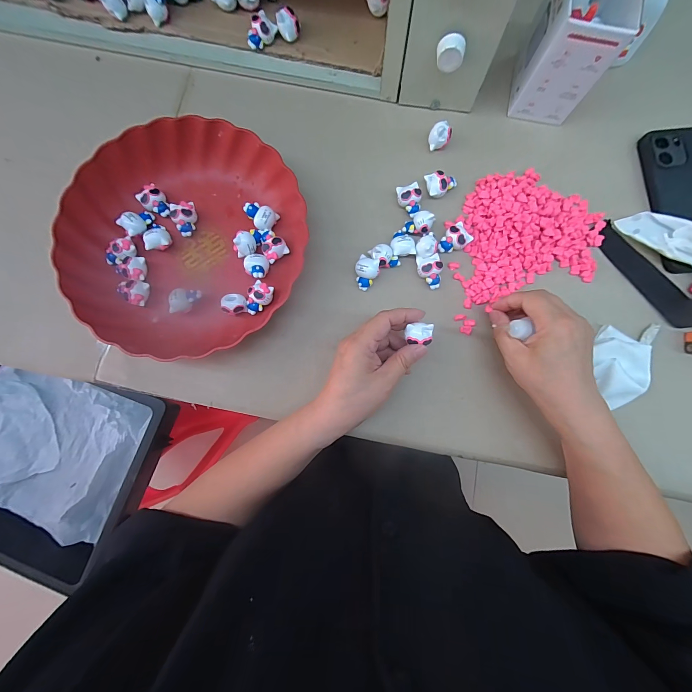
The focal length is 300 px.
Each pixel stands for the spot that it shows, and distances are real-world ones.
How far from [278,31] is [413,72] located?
0.168 meters

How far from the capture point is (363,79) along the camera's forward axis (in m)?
0.358

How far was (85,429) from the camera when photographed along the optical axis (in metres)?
0.591

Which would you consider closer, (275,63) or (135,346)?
(135,346)

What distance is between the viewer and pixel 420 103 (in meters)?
0.358

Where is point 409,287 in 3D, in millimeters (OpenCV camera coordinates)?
(70, -64, 336)

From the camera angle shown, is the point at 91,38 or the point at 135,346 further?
the point at 91,38

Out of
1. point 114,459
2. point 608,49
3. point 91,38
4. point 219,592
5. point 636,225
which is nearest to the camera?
point 219,592

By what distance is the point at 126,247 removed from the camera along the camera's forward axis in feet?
1.078

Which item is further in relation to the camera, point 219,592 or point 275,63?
point 275,63

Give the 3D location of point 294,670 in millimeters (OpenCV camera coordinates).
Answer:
(-24, 152, 143)

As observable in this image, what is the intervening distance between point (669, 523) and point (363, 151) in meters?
0.489

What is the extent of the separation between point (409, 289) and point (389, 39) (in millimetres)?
246

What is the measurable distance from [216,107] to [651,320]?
55.3 centimetres

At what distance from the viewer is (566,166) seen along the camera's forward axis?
0.384 m

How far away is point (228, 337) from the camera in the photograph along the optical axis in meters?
0.320

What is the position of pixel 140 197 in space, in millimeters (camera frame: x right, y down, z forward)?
(-225, -162, 334)

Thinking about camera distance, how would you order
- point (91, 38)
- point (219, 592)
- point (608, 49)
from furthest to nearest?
point (91, 38) → point (608, 49) → point (219, 592)

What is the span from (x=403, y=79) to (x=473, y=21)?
0.268 feet

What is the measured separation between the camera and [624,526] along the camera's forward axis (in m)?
0.248

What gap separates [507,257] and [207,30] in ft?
1.460

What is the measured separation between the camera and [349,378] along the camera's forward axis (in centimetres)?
26.1

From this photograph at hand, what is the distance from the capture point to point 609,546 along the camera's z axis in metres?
0.258
